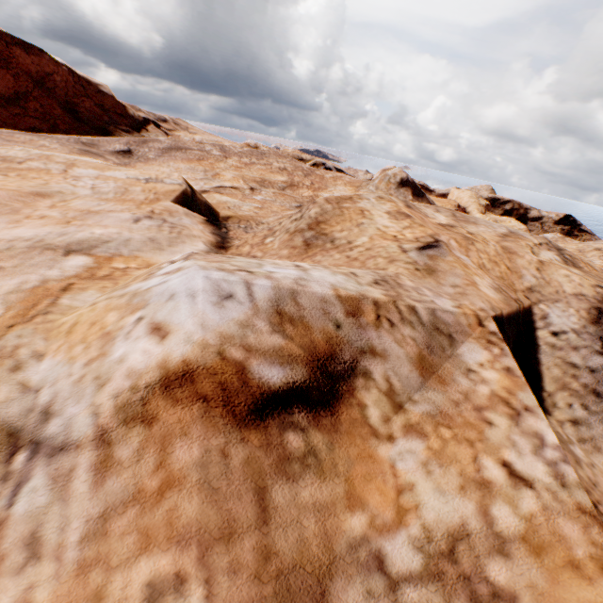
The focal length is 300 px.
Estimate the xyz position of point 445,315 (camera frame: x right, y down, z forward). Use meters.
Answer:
(1.93, 0.18, 4.06)

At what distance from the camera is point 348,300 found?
3.64 meters

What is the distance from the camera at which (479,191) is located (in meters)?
57.8

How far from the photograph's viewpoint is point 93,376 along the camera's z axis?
2.75m

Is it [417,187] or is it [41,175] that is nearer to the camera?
[41,175]

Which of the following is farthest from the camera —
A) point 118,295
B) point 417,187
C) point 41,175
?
point 417,187

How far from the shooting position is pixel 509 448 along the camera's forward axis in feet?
9.36

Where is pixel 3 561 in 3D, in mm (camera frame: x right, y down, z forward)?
(-1994, 1735, 2016)

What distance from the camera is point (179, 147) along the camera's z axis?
774 inches

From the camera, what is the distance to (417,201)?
2264 cm

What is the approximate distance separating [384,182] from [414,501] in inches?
932

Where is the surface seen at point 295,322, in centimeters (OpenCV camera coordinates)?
(-7, 23, 327)

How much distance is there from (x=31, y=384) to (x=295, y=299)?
2736 mm

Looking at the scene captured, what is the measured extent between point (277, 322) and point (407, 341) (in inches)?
64.0

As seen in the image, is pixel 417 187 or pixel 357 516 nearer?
pixel 357 516

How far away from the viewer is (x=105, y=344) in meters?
2.97

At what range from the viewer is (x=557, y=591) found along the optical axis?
2.12 m

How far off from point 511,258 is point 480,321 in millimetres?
3530

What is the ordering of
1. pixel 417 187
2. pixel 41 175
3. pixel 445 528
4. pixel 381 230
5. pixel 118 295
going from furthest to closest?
pixel 417 187, pixel 41 175, pixel 381 230, pixel 118 295, pixel 445 528

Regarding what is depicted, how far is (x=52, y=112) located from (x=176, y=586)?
3342 centimetres

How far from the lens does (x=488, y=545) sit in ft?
7.65

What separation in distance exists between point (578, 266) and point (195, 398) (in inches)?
359

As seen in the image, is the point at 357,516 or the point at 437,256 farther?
the point at 437,256
